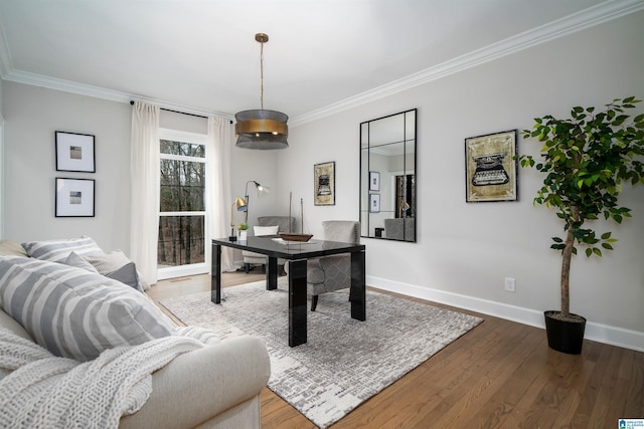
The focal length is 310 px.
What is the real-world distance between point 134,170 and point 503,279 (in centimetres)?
463

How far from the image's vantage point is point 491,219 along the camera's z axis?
3.11m

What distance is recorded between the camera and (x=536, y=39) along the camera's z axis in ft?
9.18

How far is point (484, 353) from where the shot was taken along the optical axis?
2330 millimetres

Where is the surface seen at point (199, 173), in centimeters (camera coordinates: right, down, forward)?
(-196, -66, 505)

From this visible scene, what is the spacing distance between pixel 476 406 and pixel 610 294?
5.50 feet

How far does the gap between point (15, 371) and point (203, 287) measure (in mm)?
3552

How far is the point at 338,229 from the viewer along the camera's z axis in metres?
3.60

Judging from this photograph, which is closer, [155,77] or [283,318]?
[283,318]

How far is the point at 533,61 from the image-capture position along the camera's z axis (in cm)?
285

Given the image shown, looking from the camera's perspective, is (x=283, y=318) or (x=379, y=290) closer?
(x=283, y=318)

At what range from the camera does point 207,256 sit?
199 inches

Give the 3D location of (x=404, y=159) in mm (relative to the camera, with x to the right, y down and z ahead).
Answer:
(1002, -676, 3844)

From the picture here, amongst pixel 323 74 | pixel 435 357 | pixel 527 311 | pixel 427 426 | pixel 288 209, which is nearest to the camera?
pixel 427 426

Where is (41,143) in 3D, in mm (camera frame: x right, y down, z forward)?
(-3294, -840, 3697)

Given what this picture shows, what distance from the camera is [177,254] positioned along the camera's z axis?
4820mm

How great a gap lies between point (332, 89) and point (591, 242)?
3.16 m

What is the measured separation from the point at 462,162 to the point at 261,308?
262 centimetres

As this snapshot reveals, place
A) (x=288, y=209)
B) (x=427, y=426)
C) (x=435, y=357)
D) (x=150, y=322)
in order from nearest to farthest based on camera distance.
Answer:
1. (x=150, y=322)
2. (x=427, y=426)
3. (x=435, y=357)
4. (x=288, y=209)

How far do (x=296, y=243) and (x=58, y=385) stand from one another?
2345mm

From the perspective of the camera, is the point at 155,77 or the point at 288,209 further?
the point at 288,209

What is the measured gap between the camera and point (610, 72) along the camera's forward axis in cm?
248

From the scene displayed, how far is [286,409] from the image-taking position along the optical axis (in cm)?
170
